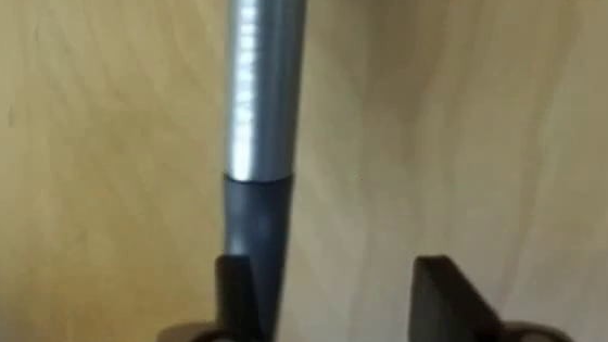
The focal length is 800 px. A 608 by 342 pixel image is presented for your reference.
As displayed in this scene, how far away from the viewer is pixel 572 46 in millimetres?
248

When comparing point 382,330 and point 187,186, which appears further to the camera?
point 382,330

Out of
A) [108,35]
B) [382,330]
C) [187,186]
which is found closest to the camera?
[108,35]

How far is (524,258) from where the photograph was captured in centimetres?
27.6

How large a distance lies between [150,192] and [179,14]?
0.057m

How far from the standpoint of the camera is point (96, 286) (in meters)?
0.257

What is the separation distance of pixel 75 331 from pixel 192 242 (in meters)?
0.052

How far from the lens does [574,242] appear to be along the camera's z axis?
0.276 m

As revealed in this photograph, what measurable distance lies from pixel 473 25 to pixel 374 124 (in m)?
0.040

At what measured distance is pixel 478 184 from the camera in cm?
26.2

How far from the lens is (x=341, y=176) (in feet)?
0.839

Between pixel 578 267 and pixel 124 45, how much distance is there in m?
0.167

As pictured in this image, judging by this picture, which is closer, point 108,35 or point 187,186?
point 108,35

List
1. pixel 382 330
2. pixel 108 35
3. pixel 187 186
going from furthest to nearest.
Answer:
pixel 382 330 > pixel 187 186 > pixel 108 35

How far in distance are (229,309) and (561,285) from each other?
0.176 meters

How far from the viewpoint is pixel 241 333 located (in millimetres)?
131

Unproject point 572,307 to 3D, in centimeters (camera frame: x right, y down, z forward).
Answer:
(9.1, 4.8, 28.8)

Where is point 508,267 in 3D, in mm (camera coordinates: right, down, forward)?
(67, 33, 277)

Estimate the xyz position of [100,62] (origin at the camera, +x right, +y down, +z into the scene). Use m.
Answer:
(-0.060, -0.032, 0.229)

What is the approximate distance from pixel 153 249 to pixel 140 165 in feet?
0.098

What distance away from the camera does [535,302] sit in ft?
0.934

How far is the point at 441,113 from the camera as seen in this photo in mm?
251
